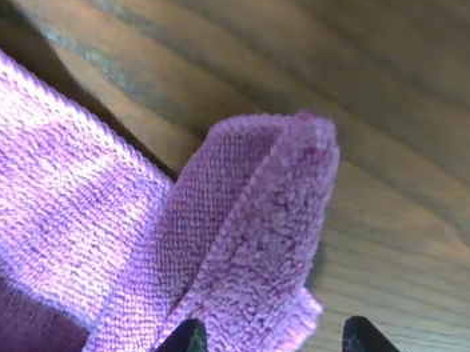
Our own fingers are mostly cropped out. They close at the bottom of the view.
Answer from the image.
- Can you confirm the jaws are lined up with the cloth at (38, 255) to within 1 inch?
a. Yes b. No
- b.
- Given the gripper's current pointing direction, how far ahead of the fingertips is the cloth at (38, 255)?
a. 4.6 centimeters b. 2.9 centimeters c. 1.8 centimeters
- b.
